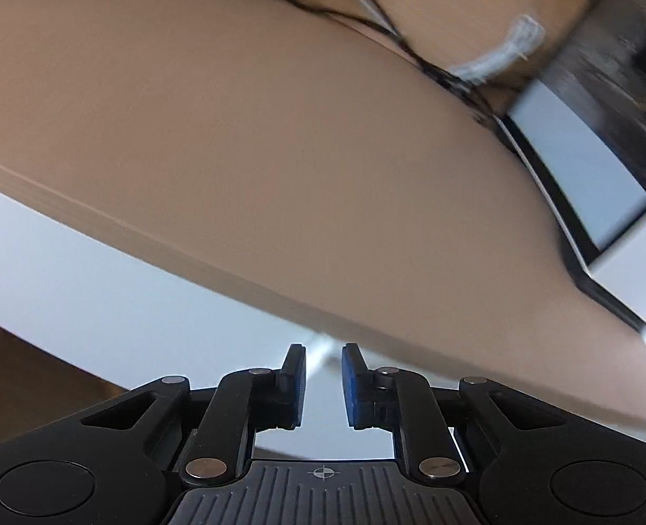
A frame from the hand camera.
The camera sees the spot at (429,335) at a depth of 170 mm.
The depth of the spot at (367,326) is 153 mm.
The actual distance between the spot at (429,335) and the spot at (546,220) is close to 308 mm.
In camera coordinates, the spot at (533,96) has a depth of 472 mm.
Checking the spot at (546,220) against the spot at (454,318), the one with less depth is the spot at (454,318).
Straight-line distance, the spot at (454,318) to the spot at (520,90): 482 mm.
